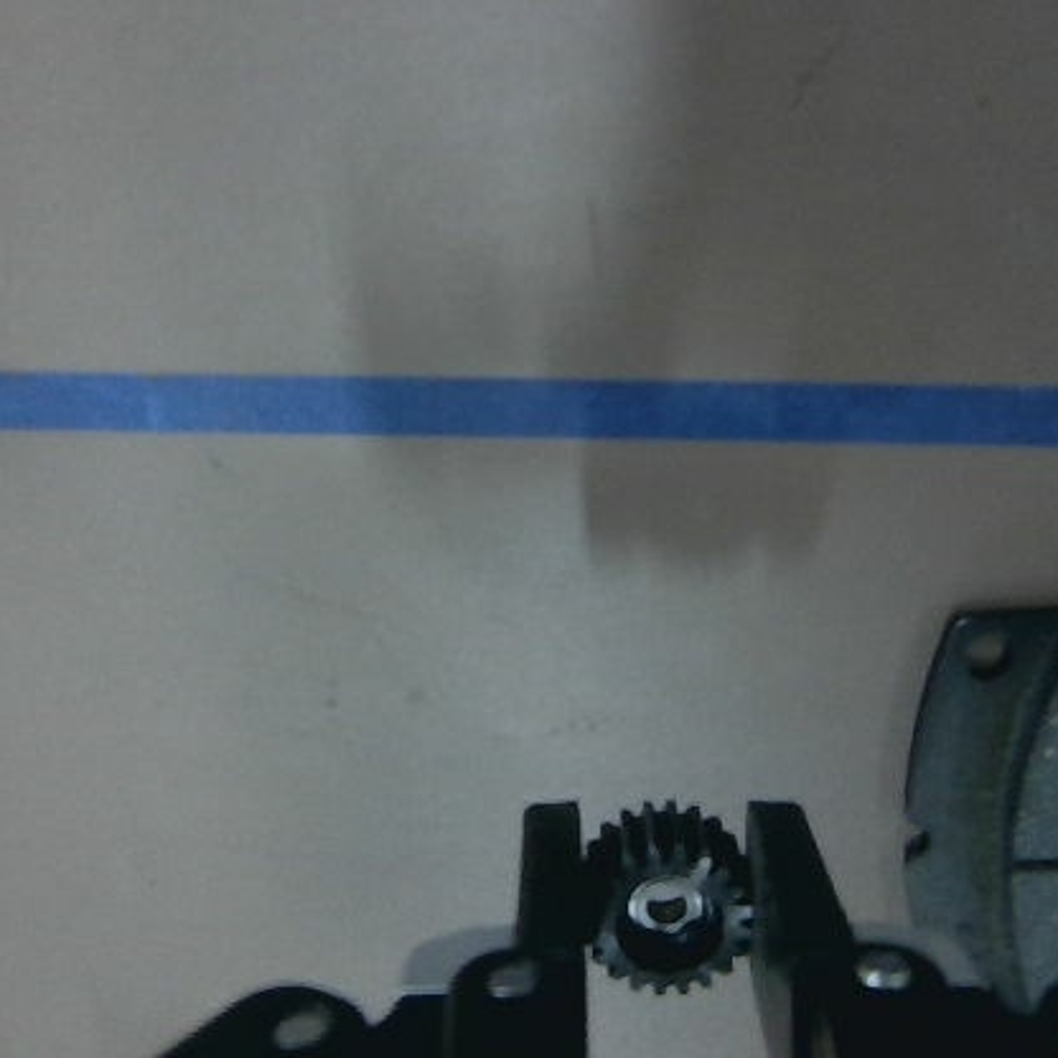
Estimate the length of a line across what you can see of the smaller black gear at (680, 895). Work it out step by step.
Actual size ≈ 1.6 cm
Endpoints: (606, 900), (745, 892)
Size in the image = √((745 - 606)² + (900 - 892)²) = 139 px
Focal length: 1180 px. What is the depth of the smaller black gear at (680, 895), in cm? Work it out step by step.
Distance from the camera = focal length · actual size / size in the image = 1180 · 1.6 / 139 = 13.6 cm
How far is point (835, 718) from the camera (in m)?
0.201
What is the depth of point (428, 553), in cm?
19.4
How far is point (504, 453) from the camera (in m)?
0.186
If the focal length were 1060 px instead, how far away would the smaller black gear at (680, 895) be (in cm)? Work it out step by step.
Distance from the camera = focal length · actual size / size in the image = 1060 · 1.6 / 139 = 12.2 cm
